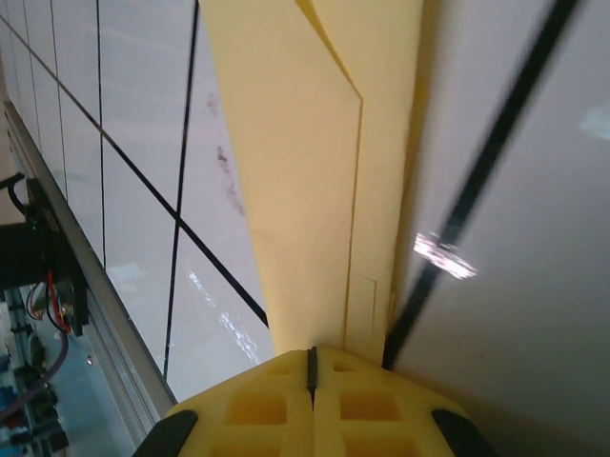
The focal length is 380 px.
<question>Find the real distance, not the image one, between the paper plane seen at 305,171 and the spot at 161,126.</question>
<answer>approximately 9.0 centimeters</answer>
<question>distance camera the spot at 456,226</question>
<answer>approximately 6.4 centimeters</answer>
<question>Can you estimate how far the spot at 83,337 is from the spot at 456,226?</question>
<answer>approximately 37.9 centimeters</answer>
